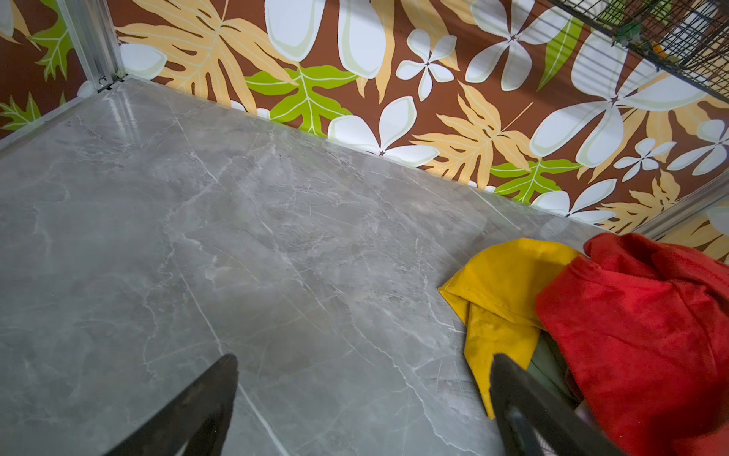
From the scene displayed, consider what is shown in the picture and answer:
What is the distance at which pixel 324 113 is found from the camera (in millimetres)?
475

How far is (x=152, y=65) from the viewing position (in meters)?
0.419

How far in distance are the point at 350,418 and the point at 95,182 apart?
340mm

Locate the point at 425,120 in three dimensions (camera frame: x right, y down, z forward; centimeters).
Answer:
(11.8, -18.5, 48.2)

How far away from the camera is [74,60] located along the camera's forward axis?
0.376 metres

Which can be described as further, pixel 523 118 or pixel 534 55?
pixel 523 118

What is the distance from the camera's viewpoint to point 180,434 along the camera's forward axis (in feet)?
0.221

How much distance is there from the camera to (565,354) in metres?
0.241

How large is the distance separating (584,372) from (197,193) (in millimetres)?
431

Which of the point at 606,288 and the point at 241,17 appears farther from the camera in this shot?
the point at 241,17

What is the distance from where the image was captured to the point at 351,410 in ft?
0.727

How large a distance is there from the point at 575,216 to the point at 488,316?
0.524m

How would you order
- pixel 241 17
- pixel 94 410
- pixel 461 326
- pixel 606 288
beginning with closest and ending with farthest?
pixel 94 410 < pixel 606 288 < pixel 461 326 < pixel 241 17

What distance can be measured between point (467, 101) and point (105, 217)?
0.527 meters

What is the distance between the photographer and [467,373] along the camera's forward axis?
0.278 m

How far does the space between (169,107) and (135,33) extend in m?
0.125

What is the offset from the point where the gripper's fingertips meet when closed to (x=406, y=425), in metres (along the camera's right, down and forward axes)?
(0.040, 0.116, 0.134)

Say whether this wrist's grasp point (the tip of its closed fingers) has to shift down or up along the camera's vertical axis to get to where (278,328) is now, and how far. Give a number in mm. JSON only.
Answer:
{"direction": "down", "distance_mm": 40}

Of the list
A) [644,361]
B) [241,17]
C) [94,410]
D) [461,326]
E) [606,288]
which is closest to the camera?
[94,410]

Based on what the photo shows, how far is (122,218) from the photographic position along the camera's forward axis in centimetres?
25.8

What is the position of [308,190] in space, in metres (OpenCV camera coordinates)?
(-0.079, -0.047, 0.369)

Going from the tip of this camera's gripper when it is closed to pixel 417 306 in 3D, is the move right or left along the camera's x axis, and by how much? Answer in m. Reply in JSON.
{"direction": "right", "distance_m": 0.066}

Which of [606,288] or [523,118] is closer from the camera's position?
[606,288]

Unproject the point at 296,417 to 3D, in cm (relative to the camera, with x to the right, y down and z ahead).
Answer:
(-5.4, 14.4, 20.5)

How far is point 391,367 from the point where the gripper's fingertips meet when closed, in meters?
0.183

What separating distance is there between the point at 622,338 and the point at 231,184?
42.6 centimetres

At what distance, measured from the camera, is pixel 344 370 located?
0.783 feet
